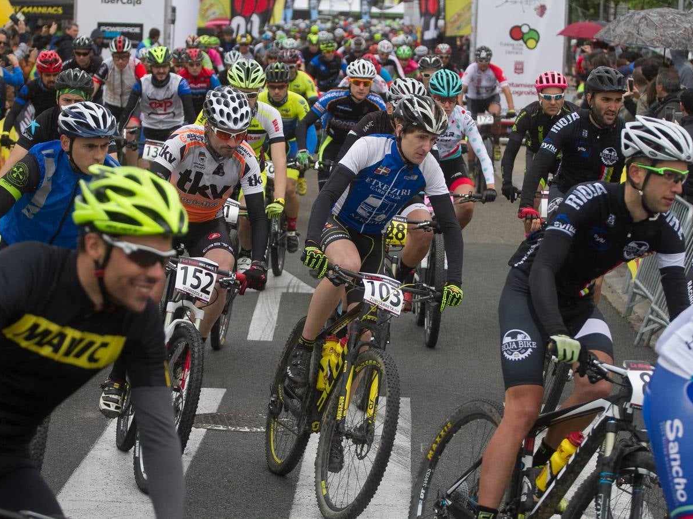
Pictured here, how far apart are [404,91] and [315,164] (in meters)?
2.21

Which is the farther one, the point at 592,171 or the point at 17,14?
the point at 17,14

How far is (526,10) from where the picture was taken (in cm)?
2511

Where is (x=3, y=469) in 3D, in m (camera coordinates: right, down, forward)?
(-1.01, 0.62, 3.09)

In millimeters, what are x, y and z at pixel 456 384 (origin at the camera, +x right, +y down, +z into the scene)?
(822, 935, 7876)

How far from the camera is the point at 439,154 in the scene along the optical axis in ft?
34.7

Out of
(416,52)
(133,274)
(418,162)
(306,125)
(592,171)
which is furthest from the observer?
(416,52)

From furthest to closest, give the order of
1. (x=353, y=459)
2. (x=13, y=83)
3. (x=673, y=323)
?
1. (x=13, y=83)
2. (x=353, y=459)
3. (x=673, y=323)

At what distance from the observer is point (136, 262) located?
2850mm

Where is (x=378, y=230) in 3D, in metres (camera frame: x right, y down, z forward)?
(0.20, -0.18, 6.59)

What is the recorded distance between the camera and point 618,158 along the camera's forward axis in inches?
338

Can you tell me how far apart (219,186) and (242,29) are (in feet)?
92.5

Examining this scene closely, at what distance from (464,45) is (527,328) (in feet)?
91.1

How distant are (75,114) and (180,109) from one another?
872 cm

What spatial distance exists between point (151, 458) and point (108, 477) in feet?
9.48

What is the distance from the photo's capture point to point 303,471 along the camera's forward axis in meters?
6.04

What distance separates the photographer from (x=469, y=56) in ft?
96.9

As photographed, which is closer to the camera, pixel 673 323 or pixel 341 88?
pixel 673 323

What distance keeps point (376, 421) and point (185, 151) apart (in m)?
2.46

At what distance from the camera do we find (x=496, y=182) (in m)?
19.5

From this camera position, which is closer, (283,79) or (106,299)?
(106,299)

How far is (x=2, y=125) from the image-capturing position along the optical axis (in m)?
13.7

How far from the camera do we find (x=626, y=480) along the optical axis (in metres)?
3.73
